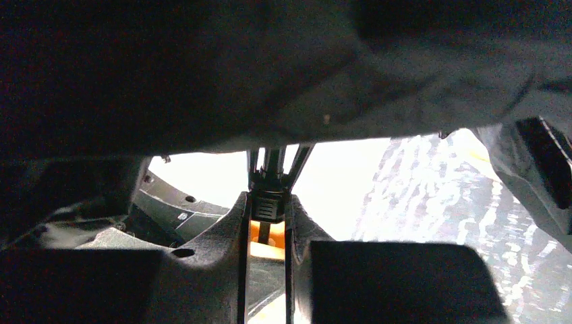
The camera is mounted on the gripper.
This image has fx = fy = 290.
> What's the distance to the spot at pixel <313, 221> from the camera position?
Roughly 10.4cm.
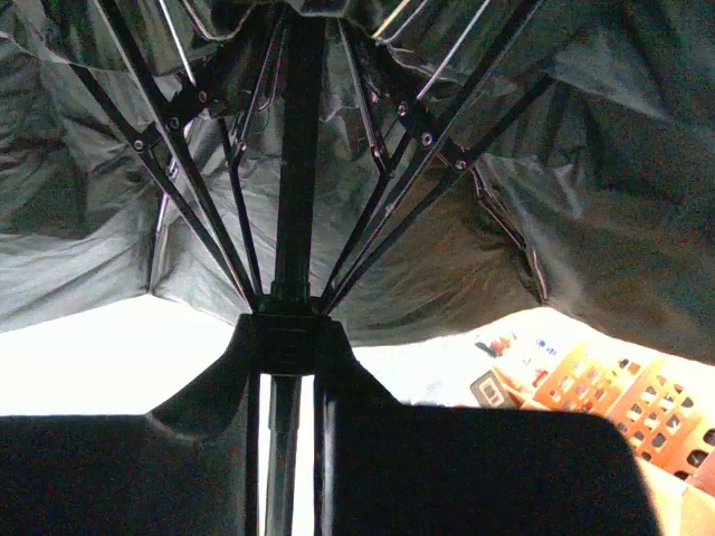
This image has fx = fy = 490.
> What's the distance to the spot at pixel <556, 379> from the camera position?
Roughly 51.4cm.
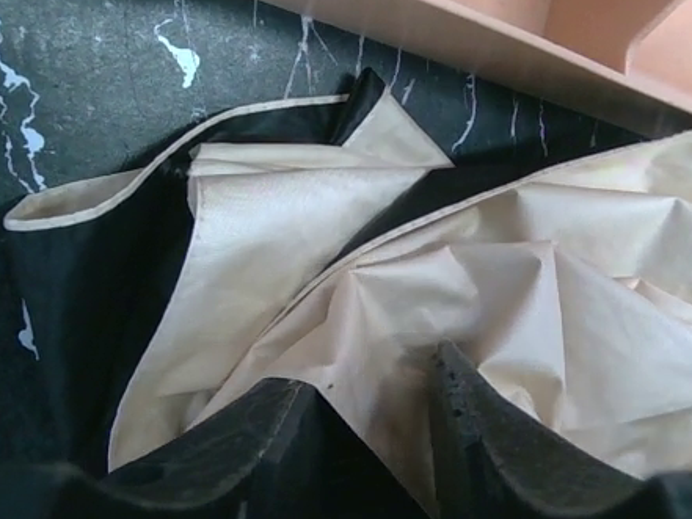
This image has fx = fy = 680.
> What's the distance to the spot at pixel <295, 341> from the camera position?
Roughly 14.0cm.
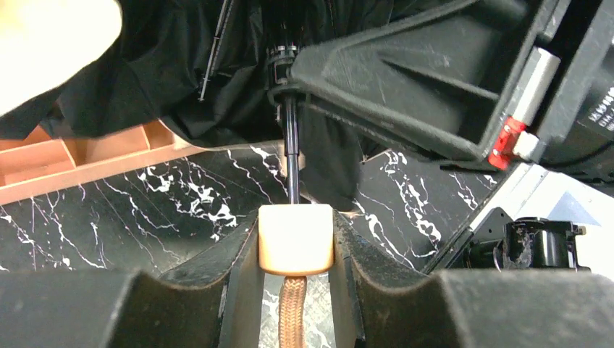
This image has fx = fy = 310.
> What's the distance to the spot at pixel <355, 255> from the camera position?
Roughly 8.9cm.
